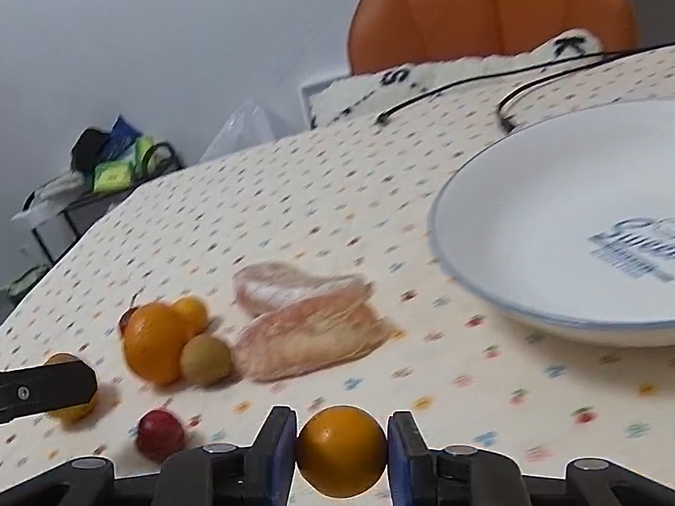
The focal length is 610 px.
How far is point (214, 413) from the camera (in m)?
0.280
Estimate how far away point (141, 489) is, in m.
0.089
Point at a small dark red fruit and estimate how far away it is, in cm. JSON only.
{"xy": [159, 435], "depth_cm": 25.3}
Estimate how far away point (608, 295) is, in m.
0.246
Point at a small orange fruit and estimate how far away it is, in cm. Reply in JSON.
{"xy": [155, 337], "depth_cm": 30.0}
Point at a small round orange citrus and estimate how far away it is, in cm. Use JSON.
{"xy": [190, 308], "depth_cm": 34.0}
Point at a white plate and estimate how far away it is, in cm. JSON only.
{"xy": [627, 223], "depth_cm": 28.3}
